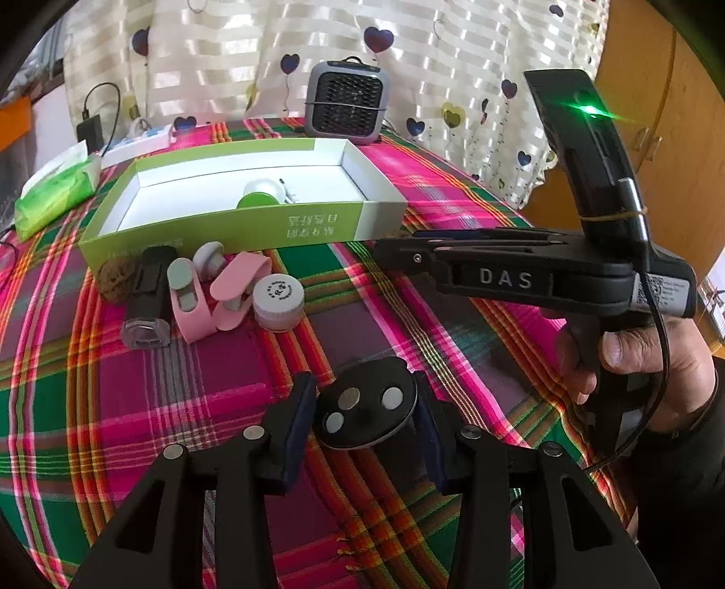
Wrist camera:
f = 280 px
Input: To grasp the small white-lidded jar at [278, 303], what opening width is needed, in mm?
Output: roughly 26 millimetres
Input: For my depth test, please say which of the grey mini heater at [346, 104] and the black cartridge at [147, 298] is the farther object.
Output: the grey mini heater
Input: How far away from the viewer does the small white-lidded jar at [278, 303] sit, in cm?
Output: roughly 13.3 centimetres
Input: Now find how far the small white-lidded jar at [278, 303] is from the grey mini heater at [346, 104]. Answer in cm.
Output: roughly 34.3 centimetres
